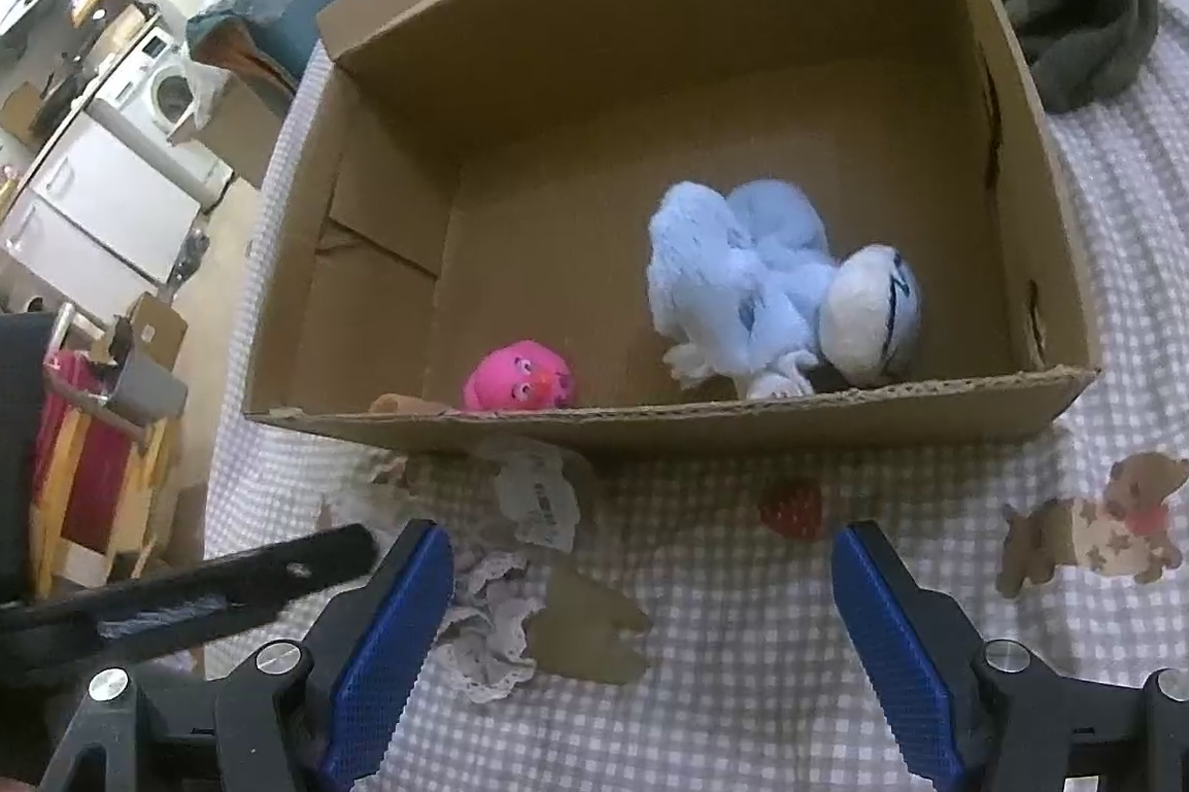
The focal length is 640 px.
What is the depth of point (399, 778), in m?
0.190
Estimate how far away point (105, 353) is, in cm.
135.6
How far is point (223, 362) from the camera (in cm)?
155.6
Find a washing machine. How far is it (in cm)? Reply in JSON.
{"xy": [159, 97], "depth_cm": 201.4}
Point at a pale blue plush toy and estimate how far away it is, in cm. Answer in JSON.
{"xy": [777, 293], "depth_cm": 18.5}
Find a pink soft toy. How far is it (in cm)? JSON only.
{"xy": [519, 380], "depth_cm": 24.2}
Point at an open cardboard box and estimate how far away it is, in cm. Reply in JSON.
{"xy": [674, 421], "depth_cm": 14.9}
